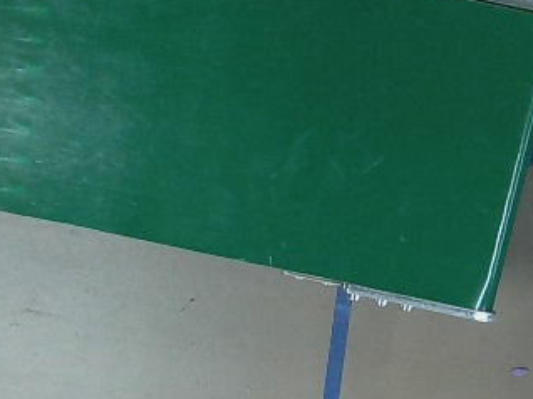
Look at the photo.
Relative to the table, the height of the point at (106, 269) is 0.000m.
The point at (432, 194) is 0.072m above the table.
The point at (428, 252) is 0.070m above the table.
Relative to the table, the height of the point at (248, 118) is 0.072m.
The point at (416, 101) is 0.073m above the table.
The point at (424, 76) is 0.073m above the table.
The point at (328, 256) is 0.071m above the table.
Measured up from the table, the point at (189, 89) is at 0.071m.
